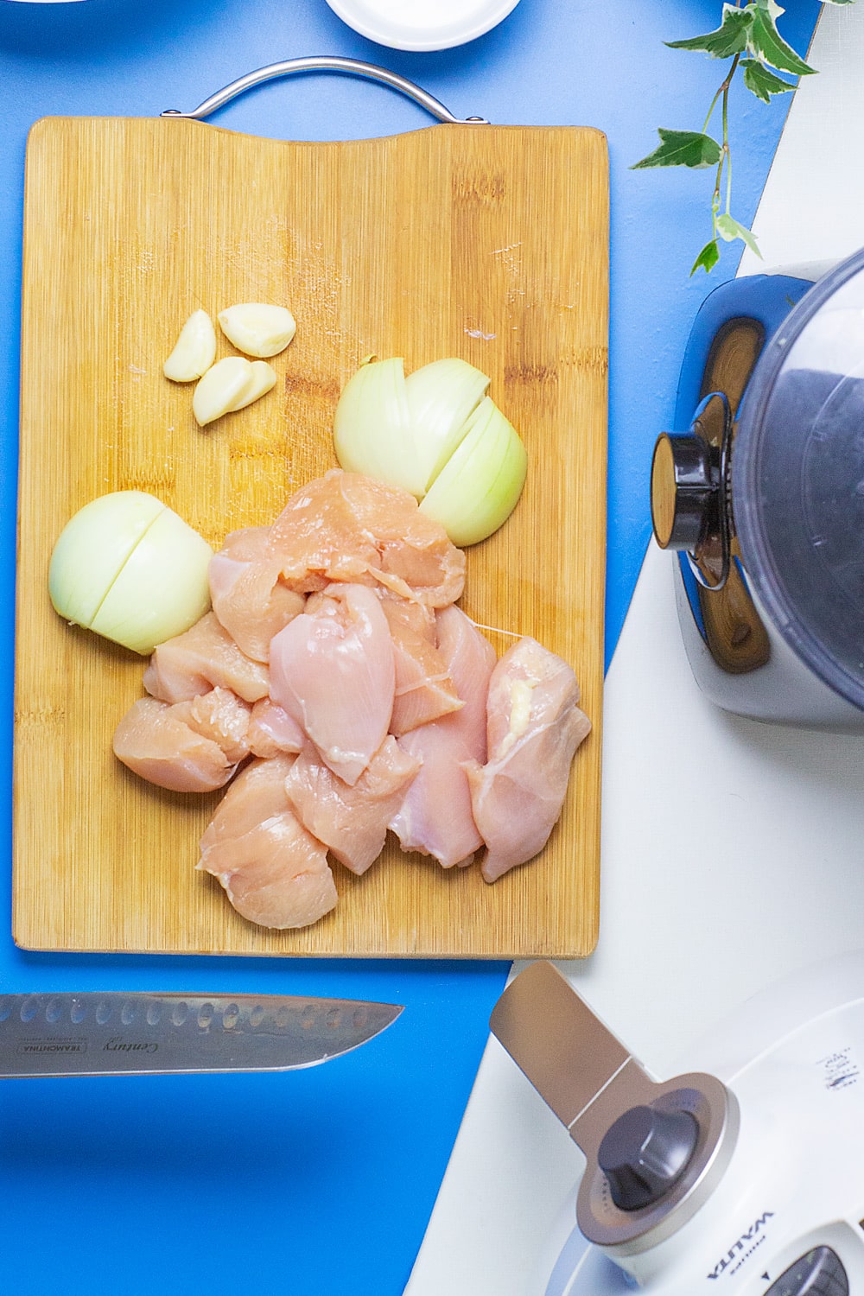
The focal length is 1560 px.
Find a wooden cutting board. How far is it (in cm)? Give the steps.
Pixel: (123, 422)
Endpoints: (240, 948), (337, 144)
Size in pixels = sqrt((337 - 240)**2 + (948 - 144)**2) = 810 px
Real size ~ 35.5 cm
Depth = focal length * real size / size in pixels = 1560 * 35.5 / 810 = 68.4 cm
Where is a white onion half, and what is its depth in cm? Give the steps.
Pixel: (434, 442)
Endpoints: (349, 380), (514, 505)
Size in pixels = sqrt((514 - 349)**2 + (505 - 380)**2) = 207 px
Real size ~ 8.8 cm
Depth = focal length * real size / size in pixels = 1560 * 8.8 / 207 = 66.3 cm
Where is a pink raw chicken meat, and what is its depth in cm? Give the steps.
Pixel: (449, 752)
Endpoints: (434, 855), (462, 612)
Size in pixels = sqrt((462 - 434)**2 + (855 - 612)**2) = 245 px
Real size ~ 10.6 cm
Depth = focal length * real size / size in pixels = 1560 * 10.6 / 245 = 67.5 cm
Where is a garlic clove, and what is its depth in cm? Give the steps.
Pixel: (258, 328)
Endpoints: (219, 321), (295, 333)
Size in pixels = sqrt((295 - 219)**2 + (333 - 321)**2) = 77 px
Real size ~ 3.3 cm
Depth = focal length * real size / size in pixels = 1560 * 3.3 / 77 = 66.9 cm
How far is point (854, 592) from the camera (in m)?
0.545
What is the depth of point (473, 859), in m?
0.689
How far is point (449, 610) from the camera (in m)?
0.678
